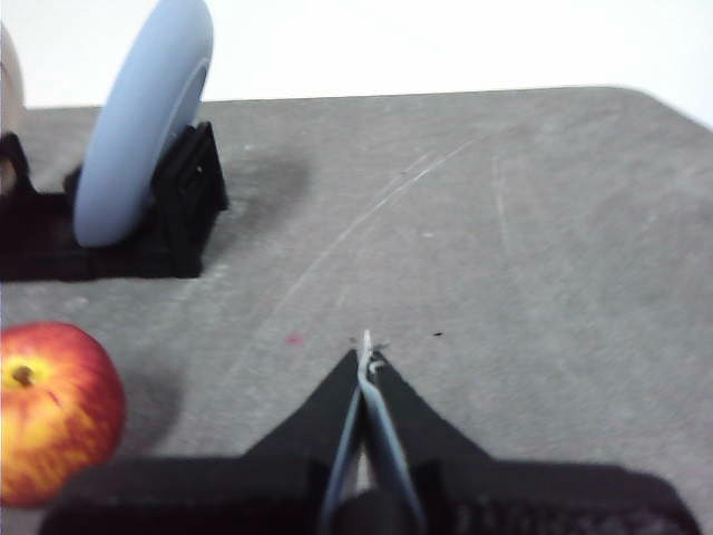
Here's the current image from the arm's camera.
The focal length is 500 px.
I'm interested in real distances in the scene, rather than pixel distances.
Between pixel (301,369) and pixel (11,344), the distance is 140mm.
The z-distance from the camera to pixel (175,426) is 261mm.
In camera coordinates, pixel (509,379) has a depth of 281mm.
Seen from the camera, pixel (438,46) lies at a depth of 705mm.
